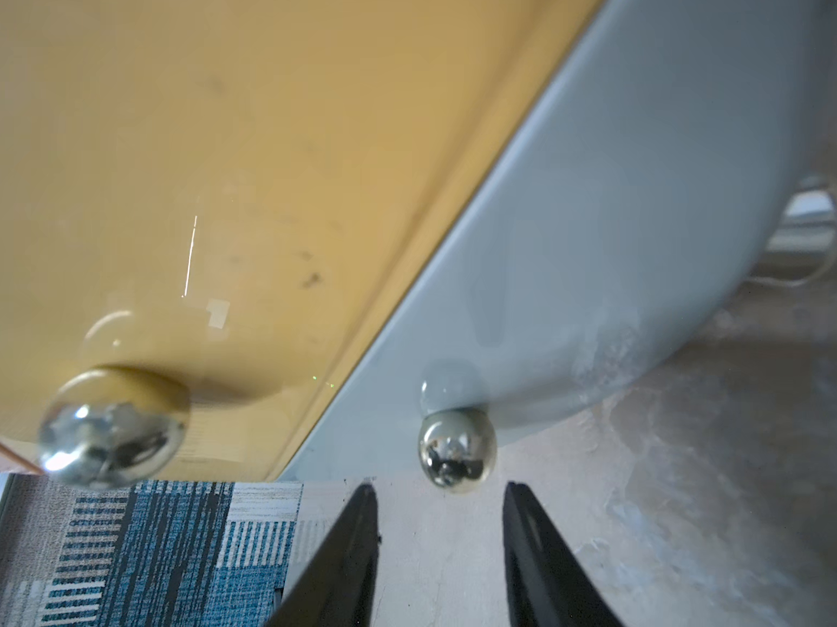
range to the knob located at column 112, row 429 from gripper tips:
0.072 m
